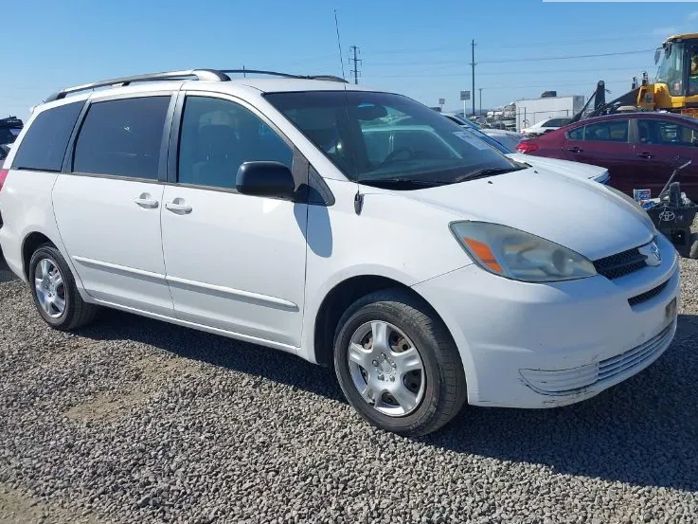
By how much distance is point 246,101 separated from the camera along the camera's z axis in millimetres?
3851

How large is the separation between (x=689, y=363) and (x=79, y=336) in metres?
4.27

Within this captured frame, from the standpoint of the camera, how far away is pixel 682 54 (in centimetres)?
1580

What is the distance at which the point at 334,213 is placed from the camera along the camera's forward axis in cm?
337

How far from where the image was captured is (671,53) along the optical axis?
1630 centimetres

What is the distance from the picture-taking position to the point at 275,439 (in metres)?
3.40

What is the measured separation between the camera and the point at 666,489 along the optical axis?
2.80 metres

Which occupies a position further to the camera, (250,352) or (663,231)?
(663,231)

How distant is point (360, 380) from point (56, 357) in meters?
2.50

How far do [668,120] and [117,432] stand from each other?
27.7 ft

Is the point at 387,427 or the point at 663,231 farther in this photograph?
the point at 663,231

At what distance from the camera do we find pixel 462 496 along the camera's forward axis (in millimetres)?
2837

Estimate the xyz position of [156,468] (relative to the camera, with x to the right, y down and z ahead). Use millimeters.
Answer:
(-911, 979, 3201)

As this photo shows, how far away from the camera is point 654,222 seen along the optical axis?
663 centimetres

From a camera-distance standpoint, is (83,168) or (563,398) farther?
(83,168)

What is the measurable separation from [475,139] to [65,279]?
3140 millimetres

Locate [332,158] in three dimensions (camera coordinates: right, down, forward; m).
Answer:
(-0.09, -0.55, 3.56)

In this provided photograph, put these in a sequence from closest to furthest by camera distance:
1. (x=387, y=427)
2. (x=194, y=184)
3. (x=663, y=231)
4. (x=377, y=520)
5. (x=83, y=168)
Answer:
(x=377, y=520)
(x=387, y=427)
(x=194, y=184)
(x=83, y=168)
(x=663, y=231)

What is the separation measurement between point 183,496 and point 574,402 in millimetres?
1795

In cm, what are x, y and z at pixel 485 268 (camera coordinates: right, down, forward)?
(60, 3, 294)

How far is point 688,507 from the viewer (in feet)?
8.75

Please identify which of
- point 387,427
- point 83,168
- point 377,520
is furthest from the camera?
point 83,168

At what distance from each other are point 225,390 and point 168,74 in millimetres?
2152
